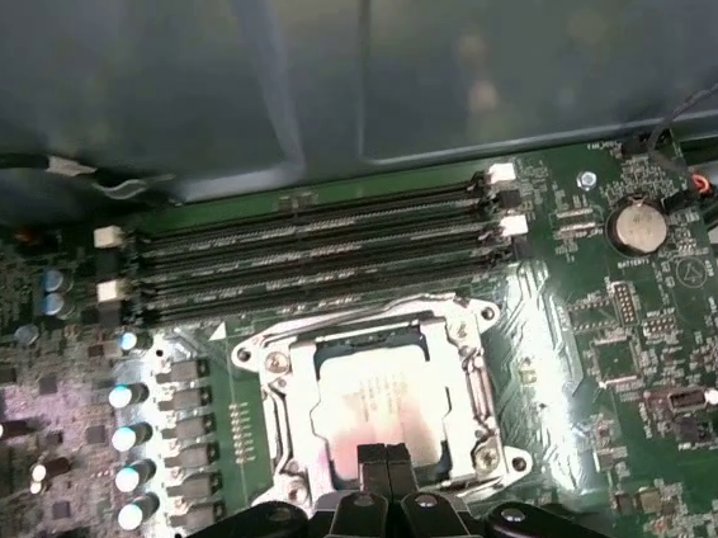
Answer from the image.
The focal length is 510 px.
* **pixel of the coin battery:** (638, 223)
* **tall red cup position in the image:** Not found.
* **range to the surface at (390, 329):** 7 inches.
